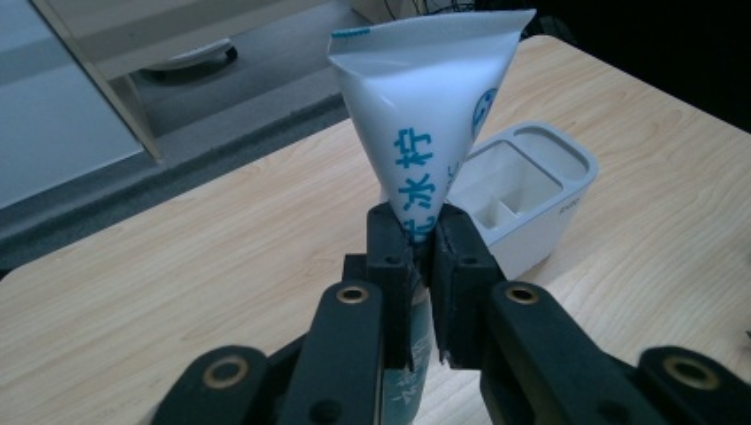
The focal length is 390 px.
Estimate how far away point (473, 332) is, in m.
0.080
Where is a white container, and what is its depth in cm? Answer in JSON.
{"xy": [528, 172], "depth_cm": 30.9}
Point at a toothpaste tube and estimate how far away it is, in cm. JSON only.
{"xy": [420, 66], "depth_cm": 7.6}
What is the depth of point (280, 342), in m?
0.339
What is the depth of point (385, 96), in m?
0.077
